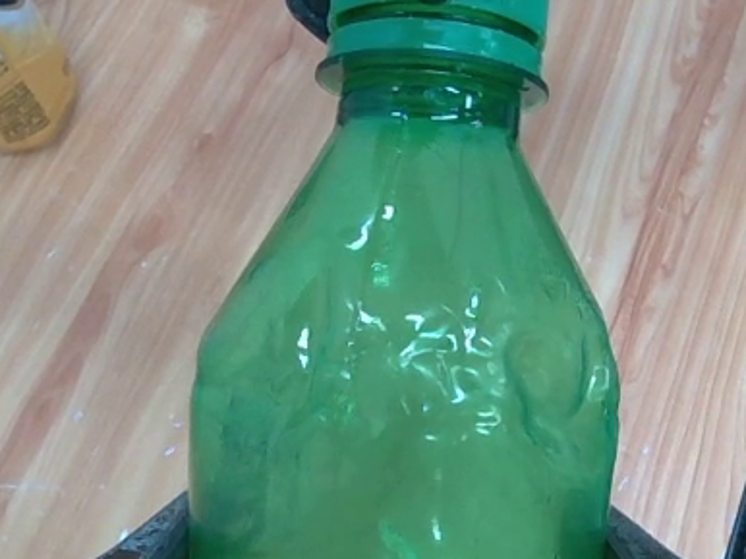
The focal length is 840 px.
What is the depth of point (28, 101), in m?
0.337
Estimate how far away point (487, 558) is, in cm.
9.9
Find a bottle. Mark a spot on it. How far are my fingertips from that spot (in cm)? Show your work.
Where the fingertips would meet: at (397, 504), depth ≈ 14.9 cm
Bottle: at (402, 438), depth ≈ 9.6 cm
Ahead = object depth - fingertip depth = 9.6 - 14.9 = -5.3 cm
Right of the fingertips ≈ 0.1 cm
Down from the fingertips ≈ -1.4 cm
Distance = √(ahead² + right² + down²) = √((-5.3)² + 0.1² + (-1.4)²) = 5.5 cm
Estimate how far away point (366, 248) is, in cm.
10.1
